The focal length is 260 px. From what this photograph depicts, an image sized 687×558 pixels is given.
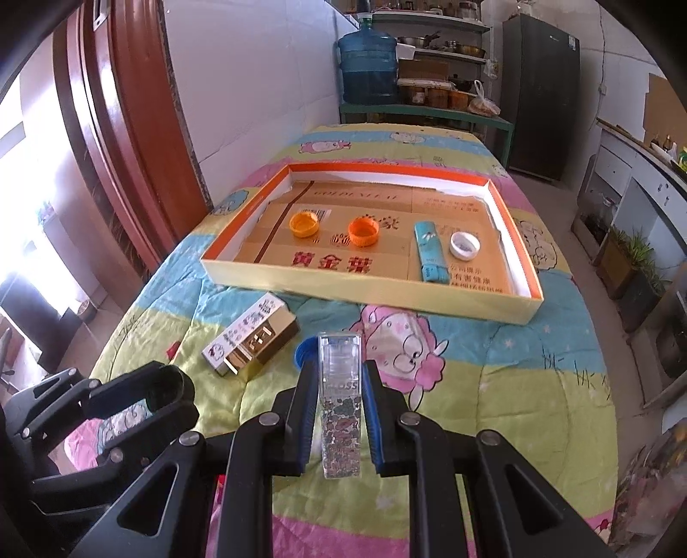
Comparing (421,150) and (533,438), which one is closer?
(533,438)

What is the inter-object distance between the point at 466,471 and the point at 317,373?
73 millimetres

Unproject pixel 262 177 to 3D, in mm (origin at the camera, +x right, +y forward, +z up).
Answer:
(-137, 417, 217)

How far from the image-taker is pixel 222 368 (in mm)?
178

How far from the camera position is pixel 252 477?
0.053 meters

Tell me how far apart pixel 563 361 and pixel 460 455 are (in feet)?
0.577

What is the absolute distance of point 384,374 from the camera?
0.173m

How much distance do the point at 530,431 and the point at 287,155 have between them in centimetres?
59.0

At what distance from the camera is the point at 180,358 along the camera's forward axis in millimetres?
190

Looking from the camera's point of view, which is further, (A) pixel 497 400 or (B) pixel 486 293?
(B) pixel 486 293

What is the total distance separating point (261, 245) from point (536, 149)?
2359 mm

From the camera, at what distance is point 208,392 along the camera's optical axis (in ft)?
0.560

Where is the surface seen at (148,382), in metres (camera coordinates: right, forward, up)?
(-0.103, 0.109, -0.044)

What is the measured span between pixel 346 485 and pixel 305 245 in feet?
0.718

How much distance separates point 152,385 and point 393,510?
15.1 centimetres

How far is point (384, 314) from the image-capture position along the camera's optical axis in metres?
0.201

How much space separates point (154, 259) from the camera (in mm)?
347

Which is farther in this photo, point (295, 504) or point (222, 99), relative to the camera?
point (222, 99)

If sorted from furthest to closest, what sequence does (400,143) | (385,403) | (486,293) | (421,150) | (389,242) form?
(400,143), (421,150), (389,242), (486,293), (385,403)

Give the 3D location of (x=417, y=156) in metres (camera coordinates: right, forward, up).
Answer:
(0.151, 0.444, 0.280)

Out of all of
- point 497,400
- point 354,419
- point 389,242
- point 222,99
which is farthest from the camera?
point 222,99

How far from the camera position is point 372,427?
7.8cm

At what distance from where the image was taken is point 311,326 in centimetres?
20.4
